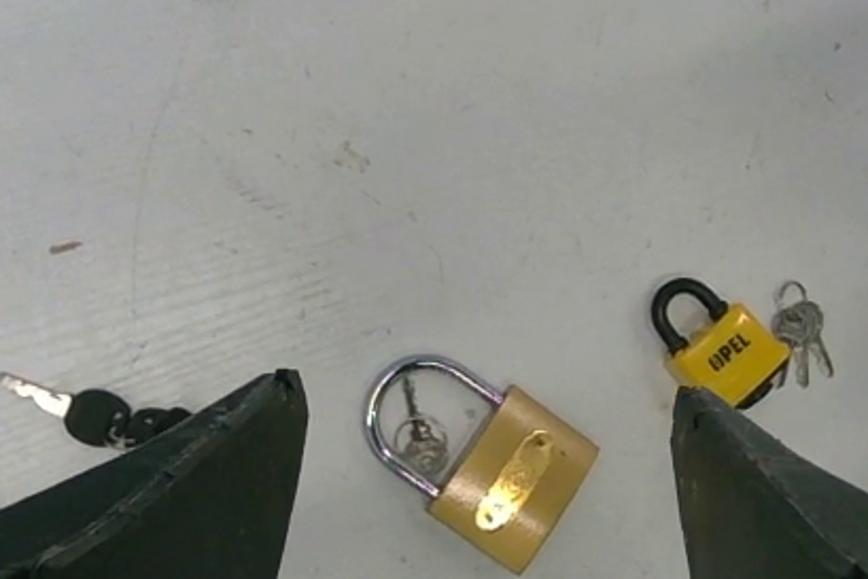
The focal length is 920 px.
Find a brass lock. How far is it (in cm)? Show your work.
Position in the image: (516, 476)
Opposite edges: (377, 382), (560, 512)
Size in pixels = sqrt((560 - 377)**2 + (512 - 382)**2) = 224 px
Physical size ~ 9.8 cm
Distance = focal length * physical size / size in pixels = 920 * 9.8 / 224 = 40.2 cm
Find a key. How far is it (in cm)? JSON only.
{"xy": [799, 321], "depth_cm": 46.3}
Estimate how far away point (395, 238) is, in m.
0.416
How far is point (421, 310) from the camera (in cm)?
41.4
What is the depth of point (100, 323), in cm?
37.8
